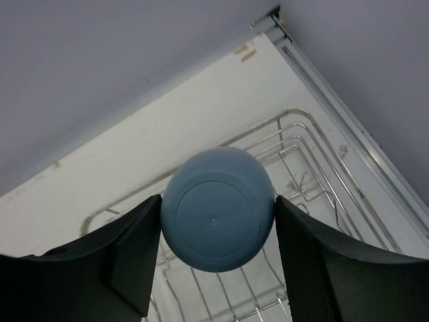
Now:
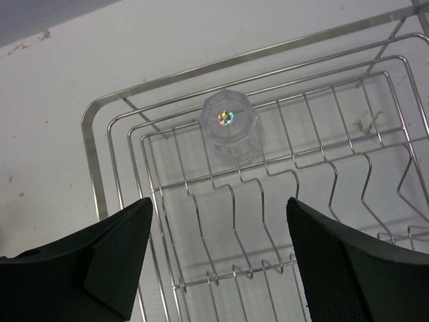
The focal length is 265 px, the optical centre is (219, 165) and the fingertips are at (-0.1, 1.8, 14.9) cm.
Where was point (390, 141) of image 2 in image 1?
[317, 192]
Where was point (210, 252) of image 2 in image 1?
[184, 317]
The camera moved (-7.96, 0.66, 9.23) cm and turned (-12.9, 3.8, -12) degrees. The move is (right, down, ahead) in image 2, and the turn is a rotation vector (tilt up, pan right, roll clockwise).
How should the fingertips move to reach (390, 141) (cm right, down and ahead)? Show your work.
Same point in image 1: (317, 192)
Lens distortion: small
With the camera's turn undone = (317, 192) rotated by (12.9, -3.8, 12) degrees = (296, 150)
Parallax in x = 296 - 390 = -94 px
Pixels from centre = 296 - 219 = 77 px
Depth = (focal length · move right - pixels from centre · move ahead) / parallax = (265 · (-7.96) - 77 · 9.23) / (-94) = (-2109.4 - 710.71) / (-94) = -2820.11 / (-94) = 30.0 cm
Right of the camera ≈ 19.6 cm
Down from the camera ≈ -2.7 cm
From the fingertips = (right, down, depth) - fingertips = (19.6, -2.7, 30.0) - (-0.1, 1.8, 14.9) = (19.7, -4.5, 15.1) cm
Would closing now pinch that exact spot? no
